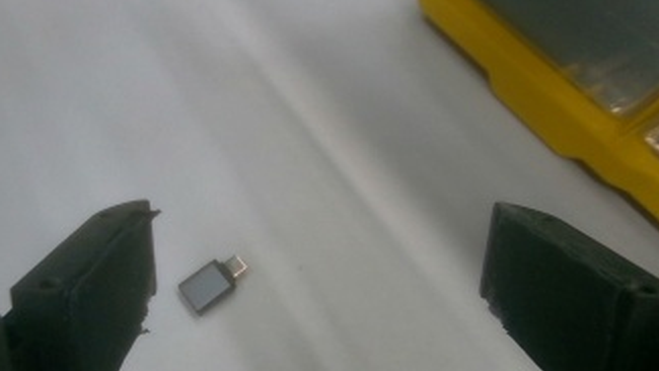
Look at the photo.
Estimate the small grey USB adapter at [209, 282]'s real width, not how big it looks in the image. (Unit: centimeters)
1.4 centimeters
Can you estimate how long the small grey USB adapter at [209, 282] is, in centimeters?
2.6 centimeters
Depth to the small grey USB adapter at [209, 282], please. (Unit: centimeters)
17.5 centimeters
